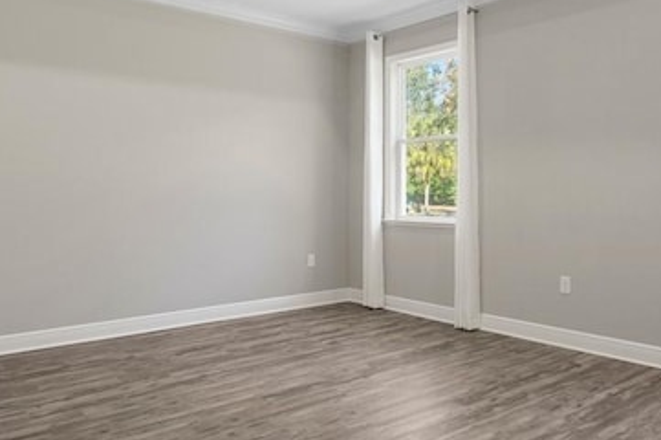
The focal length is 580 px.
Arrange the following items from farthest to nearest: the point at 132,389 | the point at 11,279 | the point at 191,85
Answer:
the point at 191,85 > the point at 11,279 > the point at 132,389

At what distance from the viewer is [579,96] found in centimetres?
417

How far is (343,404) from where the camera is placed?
3.22 metres

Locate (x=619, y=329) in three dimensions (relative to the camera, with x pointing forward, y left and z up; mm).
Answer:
(3994, -1996, -746)

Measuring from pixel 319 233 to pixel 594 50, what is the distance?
3.07m

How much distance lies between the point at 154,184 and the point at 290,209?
1.38m

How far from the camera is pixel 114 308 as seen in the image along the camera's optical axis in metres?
4.70

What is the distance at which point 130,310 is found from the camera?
15.7 feet

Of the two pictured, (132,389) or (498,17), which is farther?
(498,17)

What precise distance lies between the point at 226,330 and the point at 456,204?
2.22m

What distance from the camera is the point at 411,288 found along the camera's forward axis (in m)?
5.58

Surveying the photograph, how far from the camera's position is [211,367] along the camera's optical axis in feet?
12.8

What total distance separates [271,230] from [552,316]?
2.61 metres

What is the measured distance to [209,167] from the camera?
16.9 ft

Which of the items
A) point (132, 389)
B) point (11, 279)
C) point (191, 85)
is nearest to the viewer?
point (132, 389)

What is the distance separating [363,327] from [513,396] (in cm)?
187

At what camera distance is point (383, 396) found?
3.33 metres

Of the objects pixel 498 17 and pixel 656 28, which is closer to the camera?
pixel 656 28

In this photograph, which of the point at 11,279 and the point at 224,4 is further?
the point at 224,4

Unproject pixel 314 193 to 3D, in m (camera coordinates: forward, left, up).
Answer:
(5.88, 0.16, 0.28)

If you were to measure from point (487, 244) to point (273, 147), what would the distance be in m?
2.19

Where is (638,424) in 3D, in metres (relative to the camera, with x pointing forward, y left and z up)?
(2.88, -1.52, -1.00)

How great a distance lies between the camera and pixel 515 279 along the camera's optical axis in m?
4.65
